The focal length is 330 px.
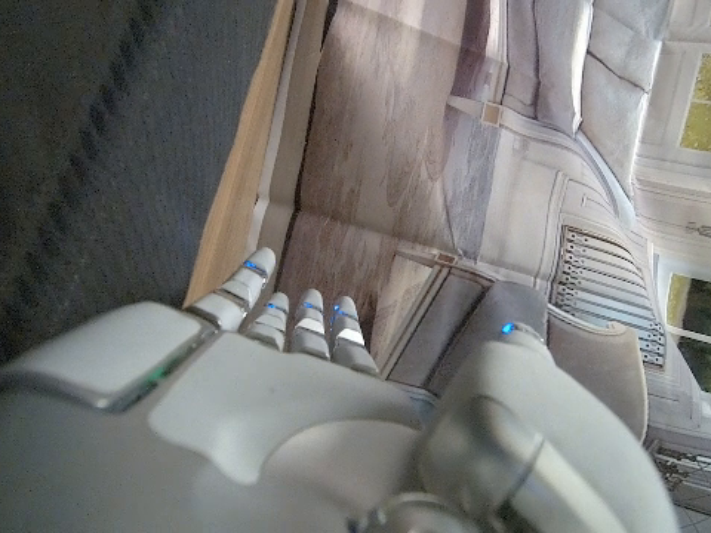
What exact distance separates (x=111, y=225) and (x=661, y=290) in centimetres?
75.0

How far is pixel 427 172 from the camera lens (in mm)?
410

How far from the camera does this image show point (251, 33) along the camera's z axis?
0.524ft

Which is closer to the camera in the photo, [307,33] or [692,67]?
[307,33]

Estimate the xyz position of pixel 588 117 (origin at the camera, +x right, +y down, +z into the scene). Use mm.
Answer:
(367, -216, 514)

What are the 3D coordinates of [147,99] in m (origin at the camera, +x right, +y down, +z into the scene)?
(-0.068, -0.050, 0.109)

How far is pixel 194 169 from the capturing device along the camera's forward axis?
14.3 centimetres

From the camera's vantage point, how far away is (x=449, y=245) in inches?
16.15

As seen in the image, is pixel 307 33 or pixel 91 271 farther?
pixel 307 33

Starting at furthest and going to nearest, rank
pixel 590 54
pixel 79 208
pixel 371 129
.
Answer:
pixel 590 54
pixel 371 129
pixel 79 208

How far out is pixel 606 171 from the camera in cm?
51.0

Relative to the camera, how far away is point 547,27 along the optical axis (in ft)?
1.618

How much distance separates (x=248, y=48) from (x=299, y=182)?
275 mm

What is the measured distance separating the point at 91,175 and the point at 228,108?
0.075m

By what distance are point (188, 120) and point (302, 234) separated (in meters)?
0.309

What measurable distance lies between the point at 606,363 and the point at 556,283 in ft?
0.402

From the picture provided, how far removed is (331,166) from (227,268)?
174 mm

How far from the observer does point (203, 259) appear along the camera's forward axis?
12.55 inches

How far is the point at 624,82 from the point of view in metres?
0.561

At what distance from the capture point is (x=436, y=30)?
422 millimetres

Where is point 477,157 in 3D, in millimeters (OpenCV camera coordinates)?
(156, -128, 418)

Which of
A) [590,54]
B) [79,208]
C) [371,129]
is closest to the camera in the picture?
[79,208]
